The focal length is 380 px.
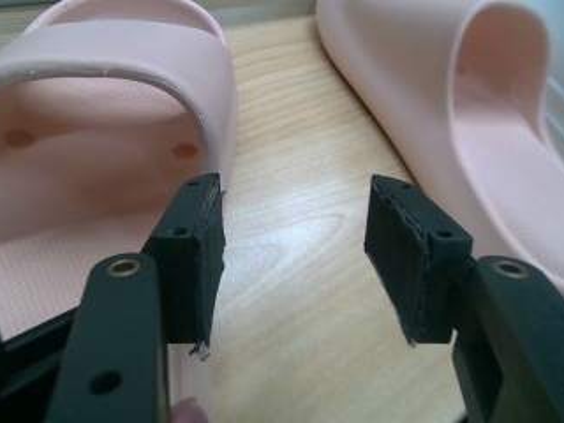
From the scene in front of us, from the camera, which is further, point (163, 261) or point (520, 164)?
point (520, 164)

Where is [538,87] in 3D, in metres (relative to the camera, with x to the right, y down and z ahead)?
(0.155, -0.075, 0.234)

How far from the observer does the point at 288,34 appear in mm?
274

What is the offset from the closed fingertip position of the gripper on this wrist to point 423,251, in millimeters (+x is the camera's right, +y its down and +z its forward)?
(28, 13, -28)

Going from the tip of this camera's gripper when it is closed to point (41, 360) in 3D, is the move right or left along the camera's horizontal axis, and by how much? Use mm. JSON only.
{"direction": "left", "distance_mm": 44}

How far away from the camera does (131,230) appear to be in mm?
163

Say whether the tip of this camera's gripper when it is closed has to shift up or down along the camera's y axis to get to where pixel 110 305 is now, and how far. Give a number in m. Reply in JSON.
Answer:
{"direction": "down", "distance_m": 0.020}

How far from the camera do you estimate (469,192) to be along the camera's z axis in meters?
0.196

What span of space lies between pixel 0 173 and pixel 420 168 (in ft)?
0.675

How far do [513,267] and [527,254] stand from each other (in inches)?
5.18

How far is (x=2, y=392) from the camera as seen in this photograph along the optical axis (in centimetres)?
5.8

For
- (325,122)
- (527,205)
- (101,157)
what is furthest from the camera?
(325,122)

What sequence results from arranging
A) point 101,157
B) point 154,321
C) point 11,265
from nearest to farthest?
point 154,321, point 11,265, point 101,157

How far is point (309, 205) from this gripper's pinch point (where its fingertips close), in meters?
0.090

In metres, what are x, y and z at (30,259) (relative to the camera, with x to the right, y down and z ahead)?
(-0.098, 0.019, 0.145)

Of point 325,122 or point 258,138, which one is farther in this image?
point 325,122

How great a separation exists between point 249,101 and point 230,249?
99mm

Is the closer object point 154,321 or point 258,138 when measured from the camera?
point 154,321

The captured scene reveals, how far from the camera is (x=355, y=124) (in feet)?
0.794

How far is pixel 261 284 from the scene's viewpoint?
0.167m

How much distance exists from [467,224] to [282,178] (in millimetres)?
97

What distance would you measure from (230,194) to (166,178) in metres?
0.031

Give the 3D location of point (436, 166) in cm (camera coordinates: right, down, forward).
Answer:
(8.4, -2.4, 21.0)

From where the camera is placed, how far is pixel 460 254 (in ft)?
0.258

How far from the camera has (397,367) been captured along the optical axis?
6.47 inches

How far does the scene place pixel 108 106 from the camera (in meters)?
0.184

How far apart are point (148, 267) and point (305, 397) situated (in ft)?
0.336
